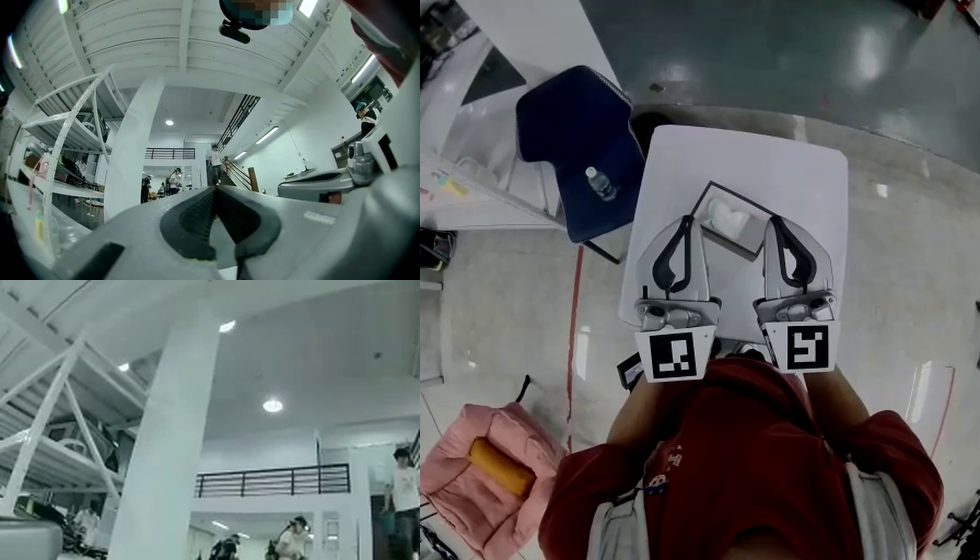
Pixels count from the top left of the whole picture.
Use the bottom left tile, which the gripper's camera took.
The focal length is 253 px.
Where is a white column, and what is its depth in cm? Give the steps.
Position in the image: (165, 466)
Opposite edges: (133, 447), (198, 460)
Size in pixels = √((198 - 133)² + (460 - 447)²) = 66 px
Real size ≈ 30.9 cm
Depth = focal length × real size / size in pixels = 253 × 30.9 / 66 = 118.5 cm
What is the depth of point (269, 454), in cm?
706.0
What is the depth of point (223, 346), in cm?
540.2
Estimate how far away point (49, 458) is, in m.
1.034
